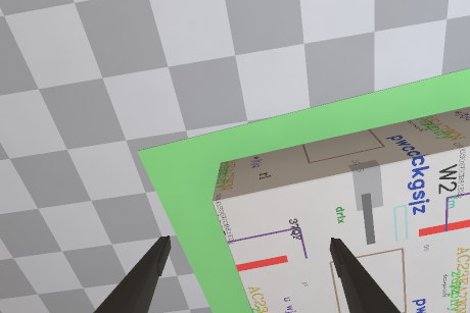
Q1. In the eye-in-hand camera, how far vertically is pixel column 72, row 19 from the gripper's approach line? Spell it out.
A1. up: three inches

Q2. Lateral offset direction of the box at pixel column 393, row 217 relative to the TCP: left or right?
A2. right

Q3. how far till the fingertips are even with the box
Spell it out.
A3. three inches

Q4. teleop check: sideways distance from claw to pixel column 72, row 19? Spell it out.
A4. left: five inches

Q5. Sideways distance, fingertips to pixel column 449, row 97? Spell it out.
A5. right: six inches

Q6. Would you say the end effector should go up or down, in its camera view, to point directly at pixel column 449, row 97?
A6. up

